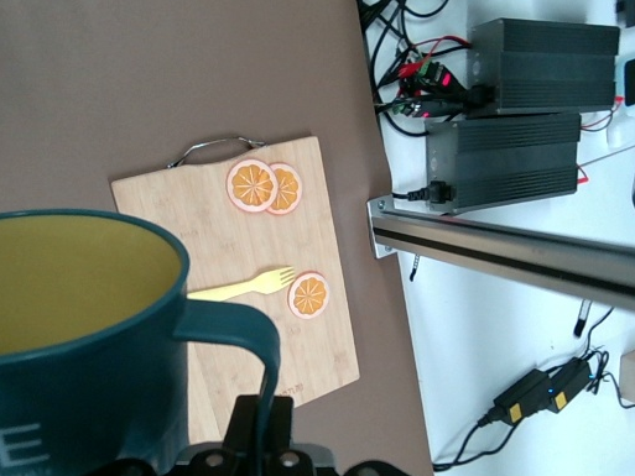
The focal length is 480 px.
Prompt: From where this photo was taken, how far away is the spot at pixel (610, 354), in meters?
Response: Roughly 0.968 meters.

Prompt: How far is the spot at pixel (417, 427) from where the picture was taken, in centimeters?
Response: Its depth is about 73.8 centimeters.

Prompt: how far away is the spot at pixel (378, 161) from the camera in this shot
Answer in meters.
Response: 0.630 meters or so.

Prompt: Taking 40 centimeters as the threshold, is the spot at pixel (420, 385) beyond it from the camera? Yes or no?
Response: yes

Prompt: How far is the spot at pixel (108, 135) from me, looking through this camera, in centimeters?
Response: It's 47.7 centimeters away.

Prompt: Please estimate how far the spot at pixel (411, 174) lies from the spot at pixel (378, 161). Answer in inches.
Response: Around 2.6 inches, point to point.

